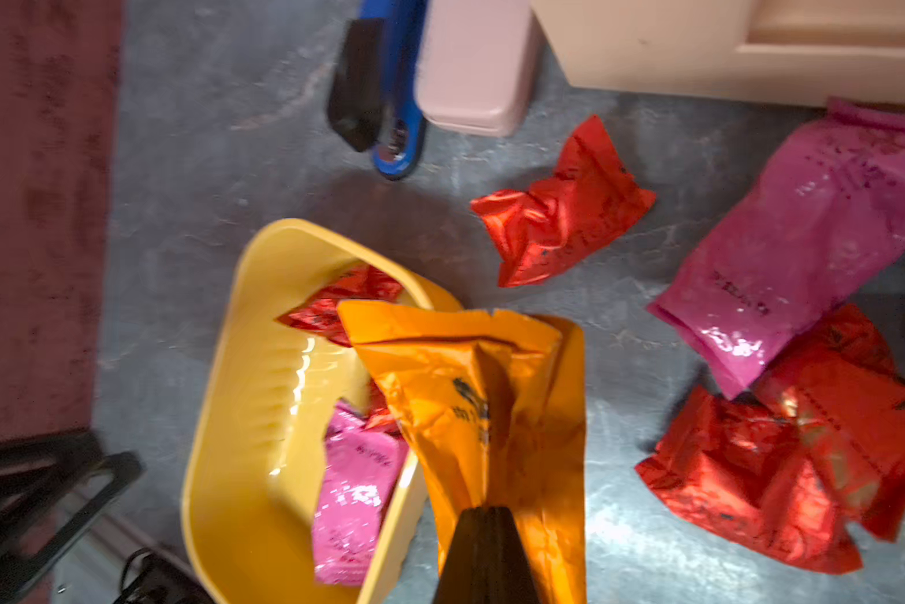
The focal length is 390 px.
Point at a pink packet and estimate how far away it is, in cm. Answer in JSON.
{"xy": [861, 178], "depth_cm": 14.9}
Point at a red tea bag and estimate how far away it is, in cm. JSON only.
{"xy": [553, 224], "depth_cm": 20.6}
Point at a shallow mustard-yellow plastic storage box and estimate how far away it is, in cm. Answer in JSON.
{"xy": [279, 378], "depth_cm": 30.3}
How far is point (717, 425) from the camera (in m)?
0.182
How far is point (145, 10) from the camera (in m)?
0.416
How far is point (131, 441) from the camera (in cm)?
42.9
